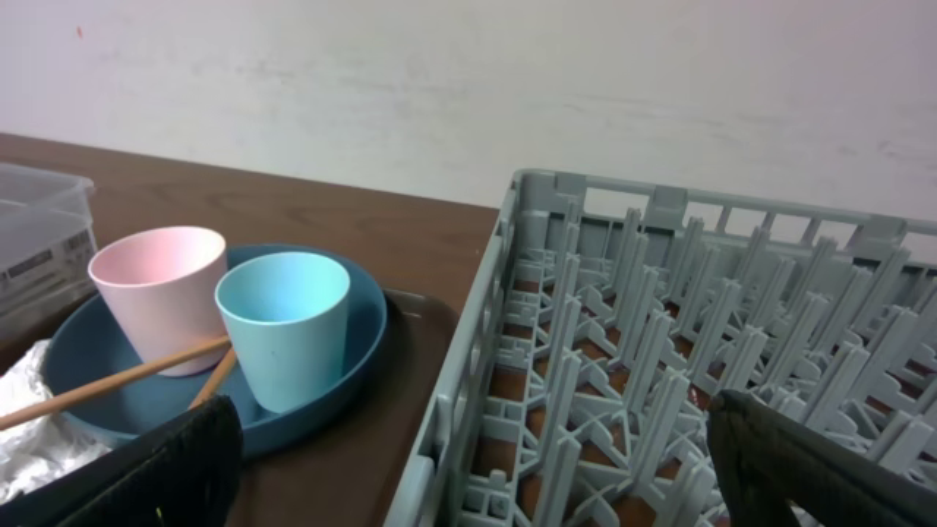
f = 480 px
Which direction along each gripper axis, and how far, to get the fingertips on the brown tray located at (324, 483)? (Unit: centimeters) 8.0 centimeters left, then 15.5 centimeters down, then 11.9 centimeters forward
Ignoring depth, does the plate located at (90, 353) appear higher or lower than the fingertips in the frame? higher
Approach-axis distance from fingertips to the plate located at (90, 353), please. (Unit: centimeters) 17.4 centimeters
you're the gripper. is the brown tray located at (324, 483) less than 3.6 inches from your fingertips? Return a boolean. false
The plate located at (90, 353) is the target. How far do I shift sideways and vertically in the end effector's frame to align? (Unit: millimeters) 239 millimeters left, then 106 millimeters down
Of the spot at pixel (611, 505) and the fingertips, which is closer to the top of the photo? the fingertips
